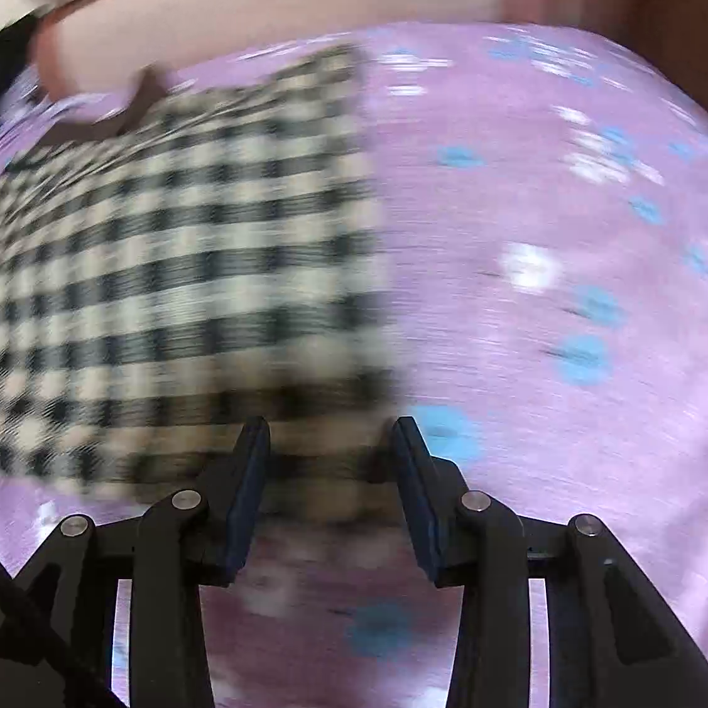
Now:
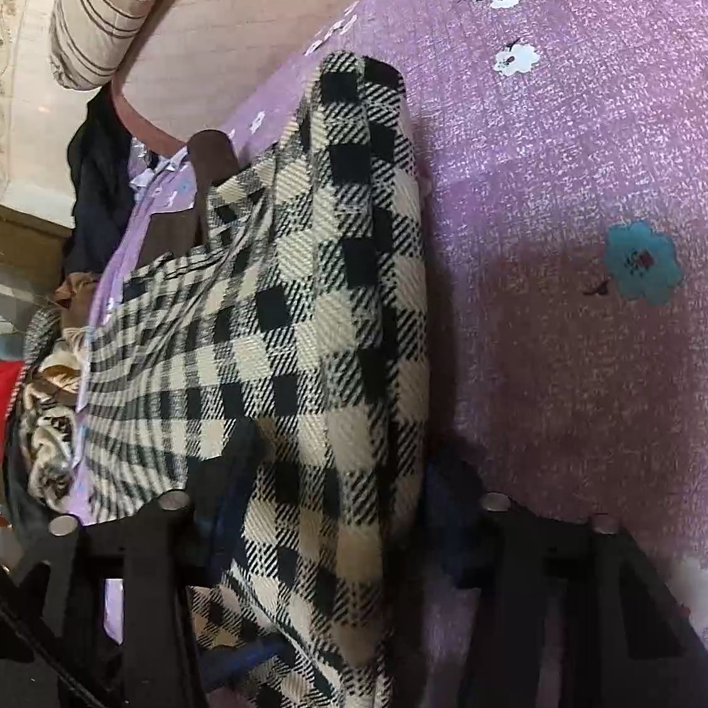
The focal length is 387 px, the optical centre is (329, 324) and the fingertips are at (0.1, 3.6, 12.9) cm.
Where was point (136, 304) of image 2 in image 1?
[24, 179]
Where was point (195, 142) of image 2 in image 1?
[134, 75]
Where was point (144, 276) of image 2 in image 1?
[41, 158]
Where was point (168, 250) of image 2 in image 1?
[80, 138]
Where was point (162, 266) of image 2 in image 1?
[72, 149]
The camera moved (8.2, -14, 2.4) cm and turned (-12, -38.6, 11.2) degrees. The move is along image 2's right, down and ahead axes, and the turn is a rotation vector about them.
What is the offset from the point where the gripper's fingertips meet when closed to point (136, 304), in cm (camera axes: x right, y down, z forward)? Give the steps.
Match in image 1: (24, 179)
Lens distortion: too large to triangulate
Depth: about 31.9 cm
Right of the camera: about -17.5 cm
Down from the camera: about -1.8 cm
Offset = (right, down, depth) - fingertips = (-17.5, -1.8, 31.9) - (0.1, 3.6, 12.9) = (-17.6, -5.4, 19.0) cm
Would closing now pinch that exact spot? no
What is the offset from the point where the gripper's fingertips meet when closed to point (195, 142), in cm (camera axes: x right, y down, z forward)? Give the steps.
Match in image 1: (134, 75)
Lens distortion: too large to triangulate
Depth: about 26.7 cm
Right of the camera: about -10.6 cm
Down from the camera: about -14.3 cm
Offset = (right, down, depth) - fingertips = (-10.6, -14.3, 26.7) - (0.1, 3.6, 12.9) = (-10.7, -17.9, 13.8) cm
Would closing now pinch that exact spot? no
